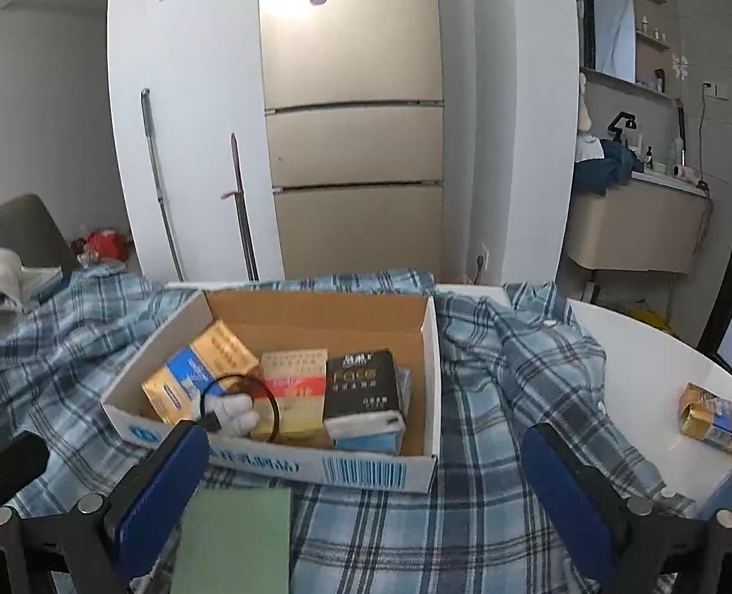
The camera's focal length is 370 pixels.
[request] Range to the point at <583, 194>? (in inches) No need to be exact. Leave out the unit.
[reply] 46
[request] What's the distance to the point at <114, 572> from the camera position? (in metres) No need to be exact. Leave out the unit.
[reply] 0.04
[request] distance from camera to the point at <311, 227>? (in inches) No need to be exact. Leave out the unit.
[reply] 45
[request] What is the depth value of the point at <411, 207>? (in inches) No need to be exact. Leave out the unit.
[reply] 44
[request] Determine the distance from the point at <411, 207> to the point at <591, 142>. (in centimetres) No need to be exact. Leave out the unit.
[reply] 72
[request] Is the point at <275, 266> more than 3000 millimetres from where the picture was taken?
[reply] No
